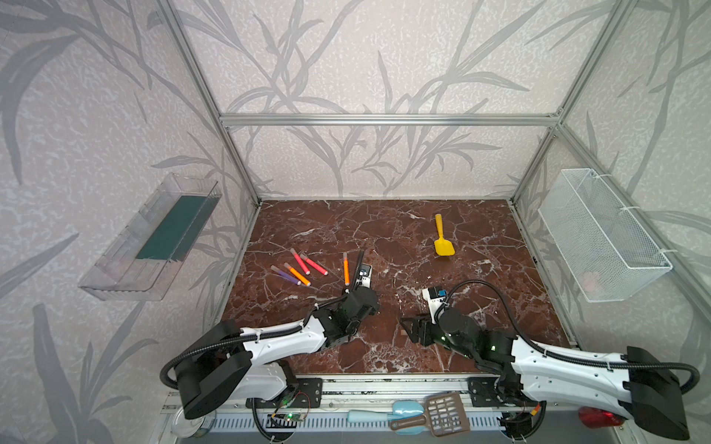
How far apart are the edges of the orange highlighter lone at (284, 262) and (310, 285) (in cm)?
13.4
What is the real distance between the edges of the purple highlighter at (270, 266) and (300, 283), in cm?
13.7
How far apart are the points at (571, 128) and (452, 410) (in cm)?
97.6
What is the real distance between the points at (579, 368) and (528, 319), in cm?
44.5
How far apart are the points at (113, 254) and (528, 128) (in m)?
1.298
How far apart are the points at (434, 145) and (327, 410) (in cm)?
96.0
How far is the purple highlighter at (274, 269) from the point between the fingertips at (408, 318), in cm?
52.1
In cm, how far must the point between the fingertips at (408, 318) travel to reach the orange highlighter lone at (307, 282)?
38.6
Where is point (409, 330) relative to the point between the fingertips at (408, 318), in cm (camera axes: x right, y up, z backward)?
-0.5, -1.3, 5.8
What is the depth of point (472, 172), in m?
1.193
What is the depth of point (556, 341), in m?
0.849
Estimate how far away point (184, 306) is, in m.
0.821
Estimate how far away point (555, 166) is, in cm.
103.1
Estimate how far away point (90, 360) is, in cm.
55.3
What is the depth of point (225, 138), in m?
0.996
